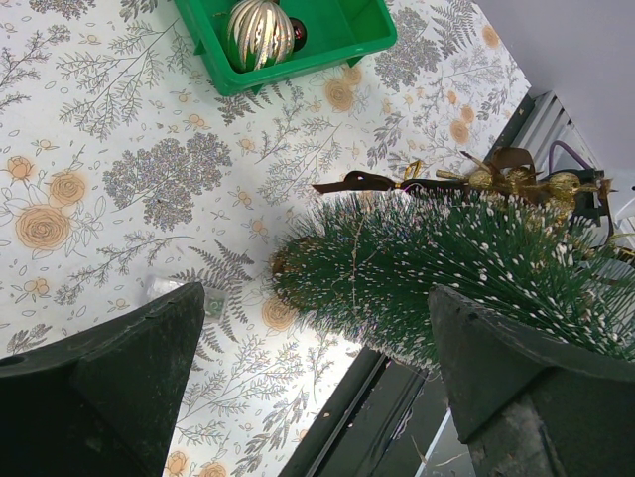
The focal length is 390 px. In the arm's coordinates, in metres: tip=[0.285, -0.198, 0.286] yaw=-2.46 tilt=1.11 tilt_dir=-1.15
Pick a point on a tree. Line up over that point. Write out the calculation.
Tree: at (503, 267)
Going straight down, the gripper lands at: (190, 305)
Gap right in the picture: about 0.090 m
Gap up in the picture: about 0.013 m
Picture right, in the arm's axes = (cos(yaw), sin(yaw)) = (cos(-2.46), sin(-2.46)) = (-0.777, -0.630)
Picture up, in the arm's axes = (-sin(yaw), cos(yaw)) = (0.630, -0.777)
Move = gap right * picture right + gap up * picture up = 0.090 * (-0.777, -0.630) + 0.013 * (0.630, -0.777) = (-0.062, -0.067) m
Goal = tip + move = (0.285, -0.198) + (-0.062, -0.067) = (0.223, -0.265) m
Length of the move = sqrt((-0.062)^2 + (-0.067)^2) = 0.091 m
Lined up before moving (within 0.02 m)? 0.091 >= 0.02, so no
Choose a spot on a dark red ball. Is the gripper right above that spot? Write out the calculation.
Dark red ball: at (299, 27)
Going straight down, the gripper lands at: (190, 305)
Gap right in the picture: about 0.090 m
Gap up in the picture: about 0.317 m
Picture right, in the arm's axes = (cos(yaw), sin(yaw)) = (cos(-2.46), sin(-2.46)) = (-0.777, -0.630)
Picture up, in the arm's axes = (-sin(yaw), cos(yaw)) = (0.630, -0.777)
Move = gap right * picture right + gap up * picture up = 0.090 * (-0.777, -0.630) + 0.317 * (0.630, -0.777) = (0.130, -0.303) m
Goal = tip + move = (0.285, -0.198) + (0.130, -0.303) = (0.415, -0.501) m
Length of the move = sqrt(0.130^2 + (-0.303)^2) = 0.330 m
Lined up (within 0.02 m)? 0.330 >= 0.02, so no
